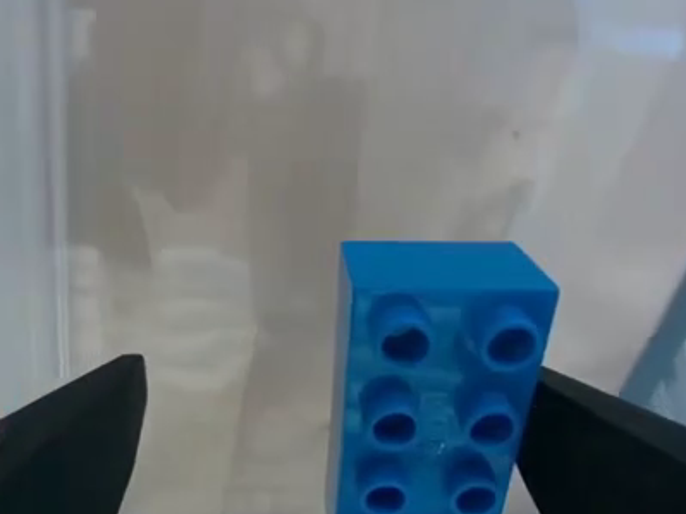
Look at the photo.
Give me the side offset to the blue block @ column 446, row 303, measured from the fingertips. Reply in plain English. I need to move sideways to line up with the blue block, and the move is 1.5cm right.
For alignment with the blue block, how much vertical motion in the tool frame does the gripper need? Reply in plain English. To bring the jaws onto the blue block vertically in the wrist view, the gripper should travel 2.6cm up.
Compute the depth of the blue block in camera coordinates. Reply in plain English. The blue block appears at a camera distance of 7.7cm.
